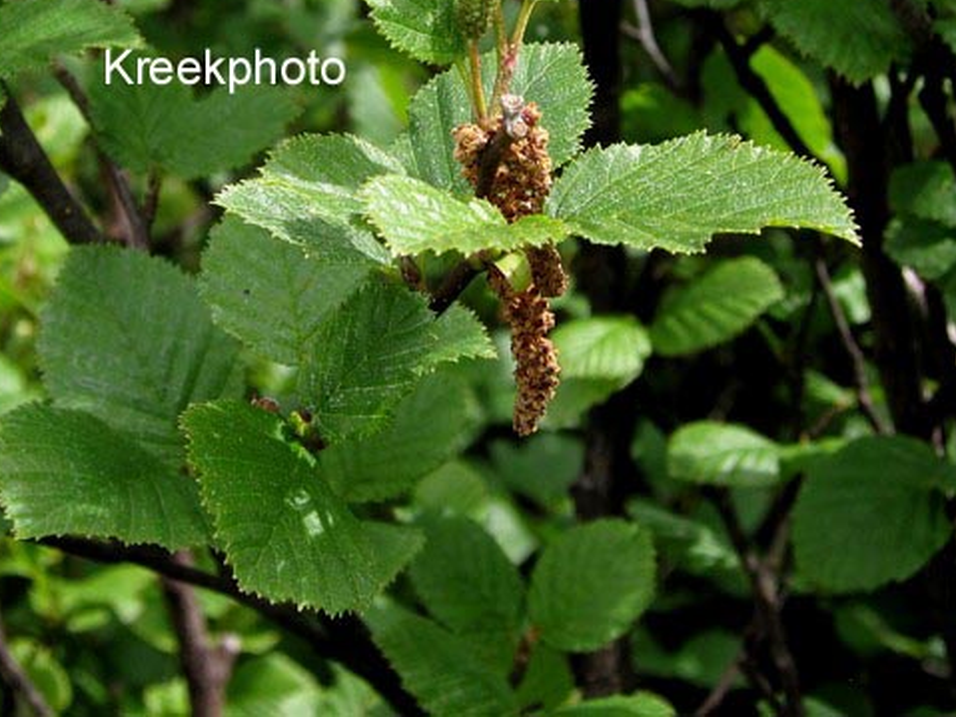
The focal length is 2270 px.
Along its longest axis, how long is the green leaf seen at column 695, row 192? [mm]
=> 42 mm
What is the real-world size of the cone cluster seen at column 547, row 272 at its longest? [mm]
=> 49 mm
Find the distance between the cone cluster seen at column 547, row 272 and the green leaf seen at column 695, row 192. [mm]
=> 26 mm
